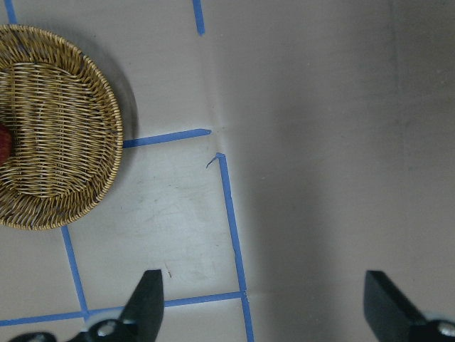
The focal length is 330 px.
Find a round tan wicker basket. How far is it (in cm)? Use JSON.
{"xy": [60, 113], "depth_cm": 43.1}
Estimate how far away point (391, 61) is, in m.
0.41
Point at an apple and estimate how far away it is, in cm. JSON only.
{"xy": [5, 135], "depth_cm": 41.1}
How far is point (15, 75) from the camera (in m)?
0.42
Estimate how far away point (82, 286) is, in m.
0.47
